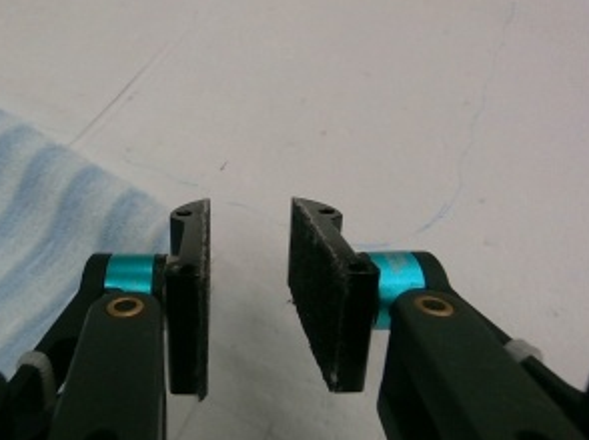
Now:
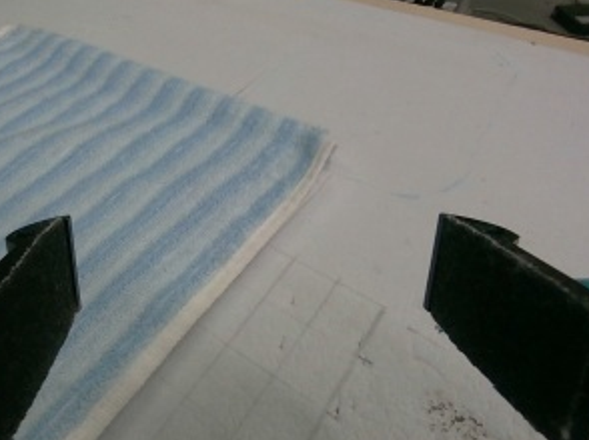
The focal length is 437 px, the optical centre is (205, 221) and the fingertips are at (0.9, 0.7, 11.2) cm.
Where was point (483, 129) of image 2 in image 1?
[474, 106]
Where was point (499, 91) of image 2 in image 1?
[492, 37]
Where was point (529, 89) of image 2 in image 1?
[533, 28]
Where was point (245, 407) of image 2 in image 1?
out of view
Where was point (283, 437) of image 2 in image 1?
out of view
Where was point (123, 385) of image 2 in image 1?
out of view
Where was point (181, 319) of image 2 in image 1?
out of view
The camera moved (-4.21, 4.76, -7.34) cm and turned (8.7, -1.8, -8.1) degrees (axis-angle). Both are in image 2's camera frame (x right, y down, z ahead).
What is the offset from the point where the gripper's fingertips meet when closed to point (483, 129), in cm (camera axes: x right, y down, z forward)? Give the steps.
Match in image 1: (474, 106)
Lens distortion: small
Without the rotation = (474, 106) rotated by (-8.7, 1.8, 8.1) degrees = (496, 212)
Disparity in y = 212 - 129 = 83 px
Pixels from centre = 212 - 221 = -9 px
Depth = (focal length * move down - pixels from centre * move ahead) / disparity = (437 * 4.76 - (-9) * (-7.34)) / 83 = (2080.12 - 66.06) / 83 = 2014.06 / 83 = 24.3 cm
Right of the camera = (x - centre x) * depth / focal length = (483 - 205) * 24.3 / 437 = 15.5 cm
Down from the camera = (y - centre y) * depth / focal length = (129 - 221) * 24.3 / 437 = -5.1 cm
From the fingertips = (right, down, depth) - fingertips = (15.5, -5.1, 24.3) - (0.9, 0.7, 11.2) = (14.6, -5.8, 13.1) cm
Would the fingertips close on that exact spot? no
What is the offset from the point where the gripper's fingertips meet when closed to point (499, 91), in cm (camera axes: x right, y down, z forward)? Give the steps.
Match in image 1: (492, 37)
Lens distortion: small
Without the rotation = (492, 37) rotated by (-8.7, 1.8, 8.1) degrees = (517, 149)
Disparity in y = 149 - 91 = 58 px
Pixels from centre = 149 - 221 = -72 px
Depth = (focal length * move down - pixels from centre * move ahead) / disparity = (437 * 4.76 - (-72) * (-7.34)) / 58 = (2080.12 - 528.48) / 58 = 1551.64 / 58 = 26.8 cm
Right of the camera ~ 18.3 cm
Down from the camera ~ -8.1 cm
From the fingertips = (right, down, depth) - fingertips = (18.3, -8.1, 26.8) - (0.9, 0.7, 11.2) = (17.4, -8.8, 15.6) cm
Would the fingertips close on that exact spot? no
